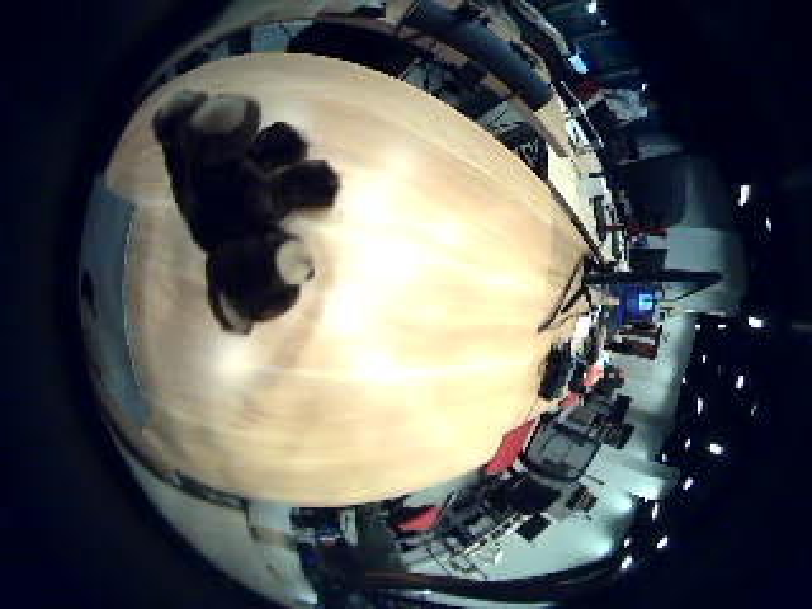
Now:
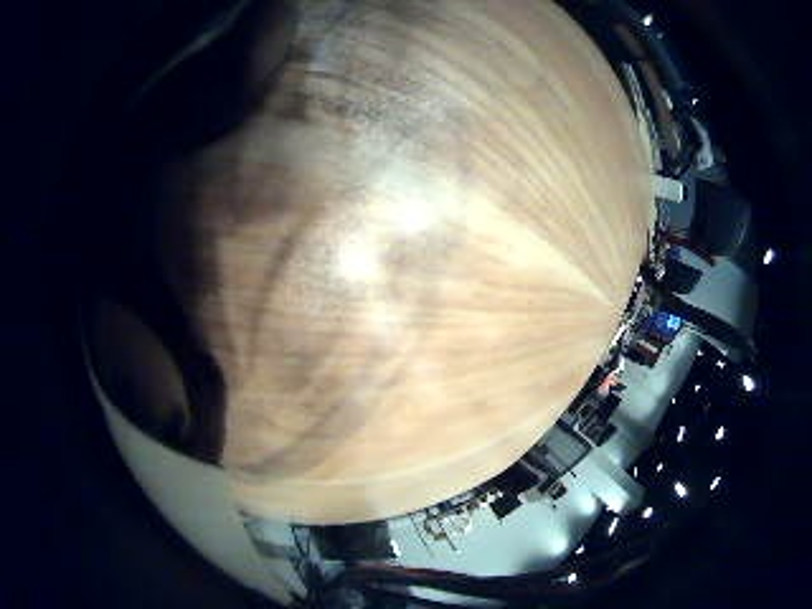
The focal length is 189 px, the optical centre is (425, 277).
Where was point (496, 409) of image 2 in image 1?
[400, 321]
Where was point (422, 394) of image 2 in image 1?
[356, 293]
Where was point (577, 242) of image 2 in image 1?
[414, 239]
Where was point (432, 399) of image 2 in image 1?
[360, 297]
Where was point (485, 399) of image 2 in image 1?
[388, 308]
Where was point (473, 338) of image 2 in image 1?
[370, 272]
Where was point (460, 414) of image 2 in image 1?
[377, 314]
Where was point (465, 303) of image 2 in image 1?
[364, 259]
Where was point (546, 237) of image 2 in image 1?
[392, 239]
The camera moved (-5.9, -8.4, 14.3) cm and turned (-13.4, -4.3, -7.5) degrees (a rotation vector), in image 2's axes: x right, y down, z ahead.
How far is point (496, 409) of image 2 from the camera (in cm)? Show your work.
Match in image 1: (400, 321)
Lens distortion: too large to triangulate
Depth ≈ 9.7 cm
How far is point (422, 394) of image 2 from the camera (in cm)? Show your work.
Match in image 1: (356, 293)
Lens distortion: too large to triangulate
Depth ≈ 6.4 cm
